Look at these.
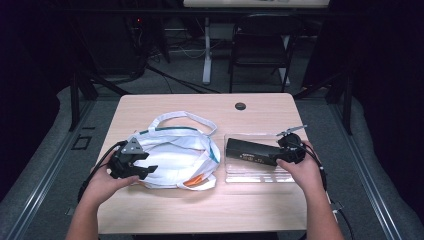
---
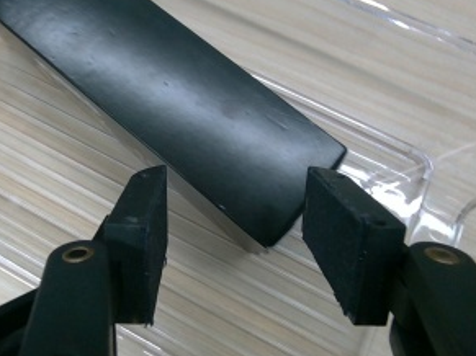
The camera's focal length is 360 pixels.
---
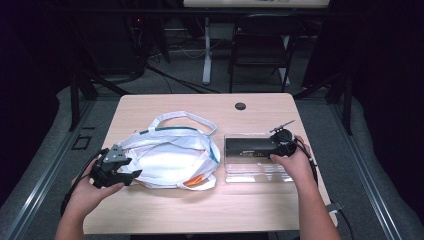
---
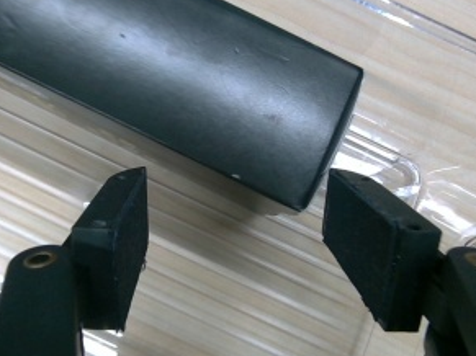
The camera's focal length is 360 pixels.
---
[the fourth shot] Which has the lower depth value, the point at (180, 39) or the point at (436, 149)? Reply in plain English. The point at (180, 39) sits closer.
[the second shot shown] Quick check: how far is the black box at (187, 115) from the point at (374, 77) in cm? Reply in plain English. 13.1 centimetres or so.
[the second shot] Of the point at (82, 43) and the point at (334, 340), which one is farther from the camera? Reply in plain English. It would be the point at (334, 340).
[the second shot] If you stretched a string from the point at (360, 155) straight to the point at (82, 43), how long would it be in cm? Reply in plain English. ~14.9 centimetres
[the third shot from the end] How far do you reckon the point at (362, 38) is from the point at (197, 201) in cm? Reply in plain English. 14.7 centimetres or so.
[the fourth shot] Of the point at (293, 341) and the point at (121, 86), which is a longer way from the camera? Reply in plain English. The point at (293, 341) is further away.
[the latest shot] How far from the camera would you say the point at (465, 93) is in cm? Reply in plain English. Depth: 18.7 centimetres.
